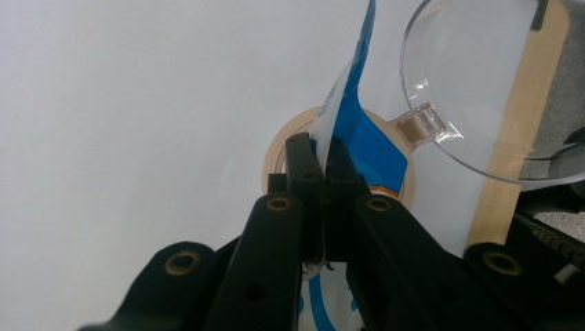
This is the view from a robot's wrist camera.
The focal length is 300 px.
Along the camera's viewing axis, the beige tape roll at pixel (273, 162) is 0.152 meters out.
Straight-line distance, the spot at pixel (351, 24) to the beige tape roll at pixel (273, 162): 0.173 meters.
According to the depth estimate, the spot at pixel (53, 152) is 0.240 meters from the camera.
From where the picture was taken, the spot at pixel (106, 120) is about 0.244 meters away.
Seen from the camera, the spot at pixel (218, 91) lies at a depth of 0.249 meters.
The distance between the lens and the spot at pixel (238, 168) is 0.245 meters.
